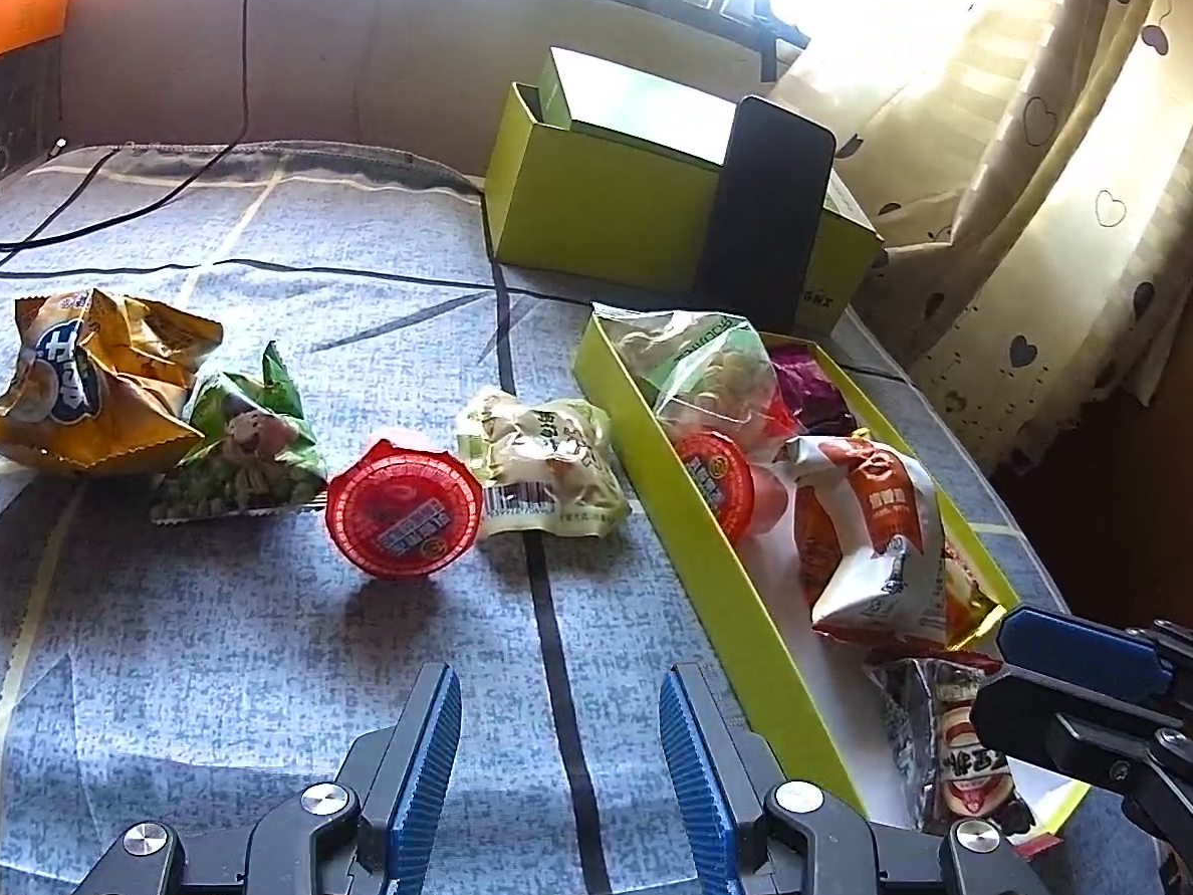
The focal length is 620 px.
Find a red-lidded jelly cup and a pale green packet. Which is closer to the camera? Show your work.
Red-lidded jelly cup: pixel (405, 508), depth ≈ 18.2 cm
Pale green packet: pixel (544, 468), depth ≈ 21.8 cm
Depths: 18.2 < 21.8
Closer to the camera: red-lidded jelly cup
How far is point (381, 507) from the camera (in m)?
0.179
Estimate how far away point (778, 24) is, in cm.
48.6
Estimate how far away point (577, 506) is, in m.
0.218
